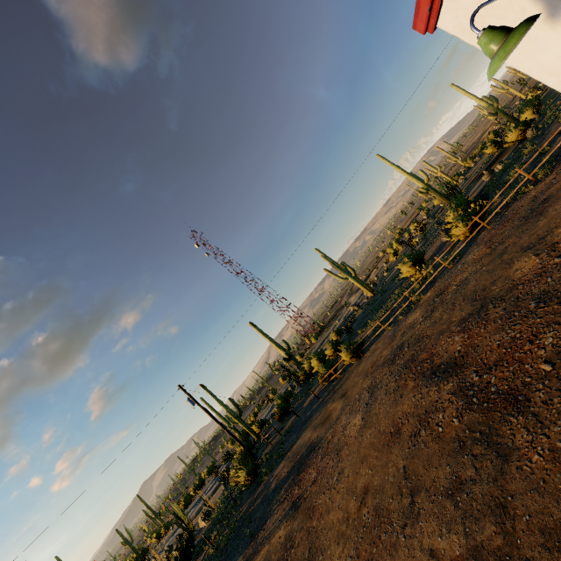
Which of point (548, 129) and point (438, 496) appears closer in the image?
point (438, 496)

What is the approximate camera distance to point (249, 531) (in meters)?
12.3

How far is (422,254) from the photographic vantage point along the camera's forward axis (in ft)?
72.9

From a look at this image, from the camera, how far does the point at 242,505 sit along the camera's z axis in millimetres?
17859

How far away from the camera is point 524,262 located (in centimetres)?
818

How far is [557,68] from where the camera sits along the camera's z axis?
280 cm

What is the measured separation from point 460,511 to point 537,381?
263 centimetres

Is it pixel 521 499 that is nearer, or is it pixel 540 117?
pixel 521 499

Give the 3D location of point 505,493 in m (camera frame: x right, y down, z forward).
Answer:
(3.36, 3.17, 4.19)

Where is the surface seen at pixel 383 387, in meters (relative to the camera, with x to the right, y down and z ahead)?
(4.06, 4.23, 11.05)

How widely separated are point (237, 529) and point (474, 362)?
1567 centimetres

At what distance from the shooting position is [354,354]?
18984mm

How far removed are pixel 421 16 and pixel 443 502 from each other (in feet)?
23.8

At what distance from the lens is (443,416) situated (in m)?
6.55

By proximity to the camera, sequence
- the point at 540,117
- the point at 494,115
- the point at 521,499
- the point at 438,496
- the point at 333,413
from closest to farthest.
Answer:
the point at 521,499 < the point at 438,496 < the point at 333,413 < the point at 540,117 < the point at 494,115

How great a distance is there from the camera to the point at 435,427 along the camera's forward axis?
6.58 meters

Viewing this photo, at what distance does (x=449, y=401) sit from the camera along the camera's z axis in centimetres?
676

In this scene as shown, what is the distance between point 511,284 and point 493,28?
794 cm

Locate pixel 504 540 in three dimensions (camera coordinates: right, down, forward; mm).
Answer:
(3016, 3500, 3777)

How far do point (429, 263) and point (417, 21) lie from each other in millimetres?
19347

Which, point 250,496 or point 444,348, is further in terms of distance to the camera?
point 250,496

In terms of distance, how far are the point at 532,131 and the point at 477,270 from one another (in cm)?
1828

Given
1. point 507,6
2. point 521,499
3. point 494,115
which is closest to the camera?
point 507,6
